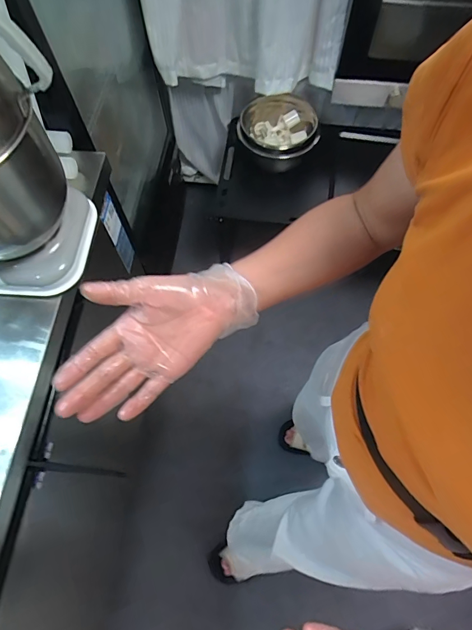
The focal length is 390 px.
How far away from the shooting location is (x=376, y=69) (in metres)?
1.10

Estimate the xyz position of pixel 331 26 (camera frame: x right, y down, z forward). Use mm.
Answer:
(270, -814, 1101)

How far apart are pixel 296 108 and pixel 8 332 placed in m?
1.14

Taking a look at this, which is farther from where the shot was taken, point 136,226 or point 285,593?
point 136,226

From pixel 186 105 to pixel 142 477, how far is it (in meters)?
1.26

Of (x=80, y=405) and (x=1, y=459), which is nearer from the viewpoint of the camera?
(x=80, y=405)

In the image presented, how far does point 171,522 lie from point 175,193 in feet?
4.25

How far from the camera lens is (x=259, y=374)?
4.710 feet

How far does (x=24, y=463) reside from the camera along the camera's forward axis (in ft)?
1.93

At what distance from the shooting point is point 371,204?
39.2 cm

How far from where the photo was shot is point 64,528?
1180 millimetres

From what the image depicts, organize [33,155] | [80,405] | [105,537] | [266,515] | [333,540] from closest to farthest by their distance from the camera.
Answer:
[80,405], [33,155], [333,540], [266,515], [105,537]

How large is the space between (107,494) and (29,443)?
2.471 feet

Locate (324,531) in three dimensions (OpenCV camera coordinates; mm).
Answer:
(152, 372, 671)

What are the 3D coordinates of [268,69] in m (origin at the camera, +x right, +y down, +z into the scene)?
(0.093, -0.693, 1.102)

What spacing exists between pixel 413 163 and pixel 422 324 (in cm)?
11.6

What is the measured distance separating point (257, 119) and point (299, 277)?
110.9 centimetres

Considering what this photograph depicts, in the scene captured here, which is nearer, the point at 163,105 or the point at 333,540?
the point at 333,540

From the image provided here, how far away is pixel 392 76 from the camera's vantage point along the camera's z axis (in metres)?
1.10

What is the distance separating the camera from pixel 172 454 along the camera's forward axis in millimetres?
1331

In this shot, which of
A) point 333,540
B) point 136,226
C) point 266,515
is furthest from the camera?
point 136,226

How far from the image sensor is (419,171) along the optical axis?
0.27 metres

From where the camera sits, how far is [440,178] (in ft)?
0.80
